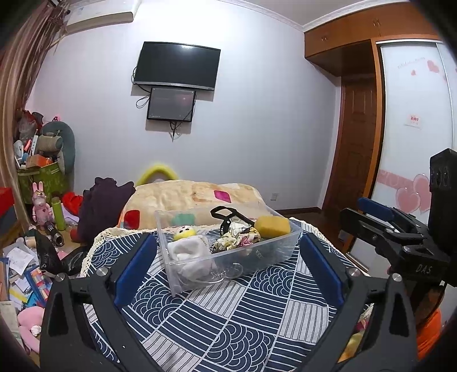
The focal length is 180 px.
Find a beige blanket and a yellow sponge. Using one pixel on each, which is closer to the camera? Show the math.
Beige blanket: pixel (197, 197), depth ≈ 80.5 cm
Yellow sponge: pixel (273, 226), depth ≈ 29.5 cm
Depths: 29.5 < 80.5
Closer: yellow sponge
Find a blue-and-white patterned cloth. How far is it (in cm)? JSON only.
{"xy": [243, 320], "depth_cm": 19.1}
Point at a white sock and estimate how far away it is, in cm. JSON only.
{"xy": [190, 252], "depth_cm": 24.6}
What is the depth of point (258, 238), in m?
0.270
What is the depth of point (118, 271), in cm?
6.7
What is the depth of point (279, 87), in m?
1.633
